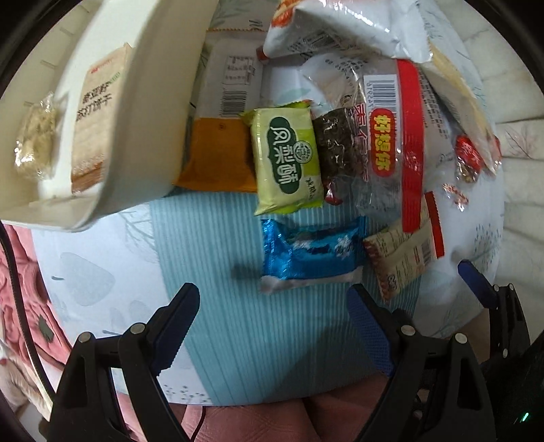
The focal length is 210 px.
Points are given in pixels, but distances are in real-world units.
Distance, the spot at pixel (133,102) to the spot at pixel (277,157)? Answer: Roughly 3.5 in.
Distance, the spot at pixel (250,205) to the spot at pixel (335,82)? Answer: Roughly 4.6 in.
Distance, the spot at pixel (343,299) to the spot at pixel (217,92)? Answer: Roughly 8.1 in.
How do the spot at pixel (335,82) and the spot at pixel (133,102) compare, which is closer to the camera? Answer: The closer one is the spot at pixel (133,102).
Quick one: depth of the spot at pixel (217,92)? Answer: The depth is 4.8 in.
